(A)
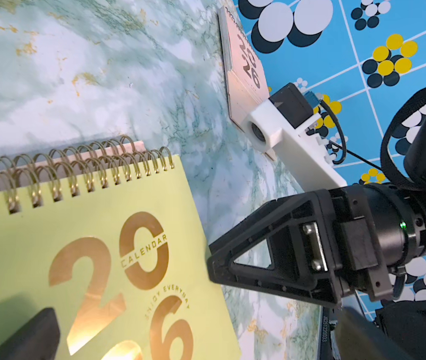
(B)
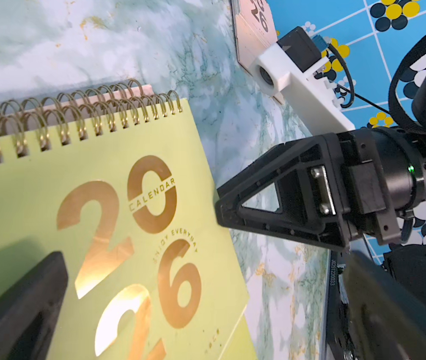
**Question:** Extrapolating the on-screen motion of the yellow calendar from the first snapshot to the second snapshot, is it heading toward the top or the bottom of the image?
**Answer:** the top

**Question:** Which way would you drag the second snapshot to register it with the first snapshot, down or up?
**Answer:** down

